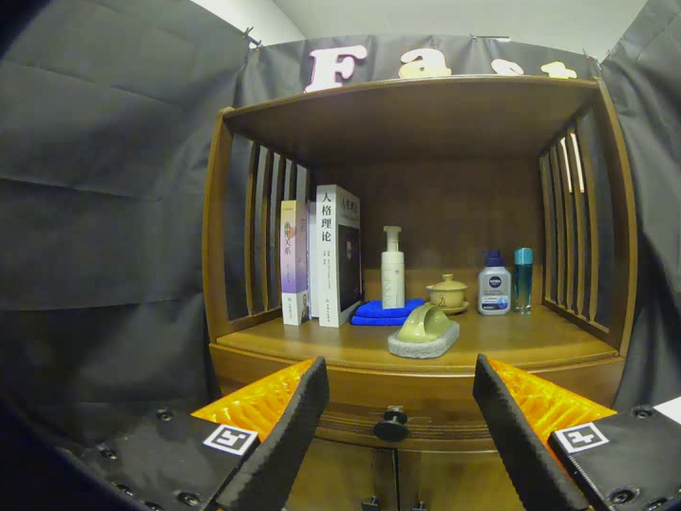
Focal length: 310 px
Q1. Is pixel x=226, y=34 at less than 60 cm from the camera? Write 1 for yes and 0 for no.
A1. 0

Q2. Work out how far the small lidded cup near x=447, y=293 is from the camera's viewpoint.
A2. Looks like 59.0 cm.

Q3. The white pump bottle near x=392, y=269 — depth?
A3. 62.9 cm, roughly.

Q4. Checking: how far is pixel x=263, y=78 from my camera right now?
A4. Looks like 140.1 cm.

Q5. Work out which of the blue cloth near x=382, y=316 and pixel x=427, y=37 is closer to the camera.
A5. The closer one is the blue cloth near x=382, y=316.

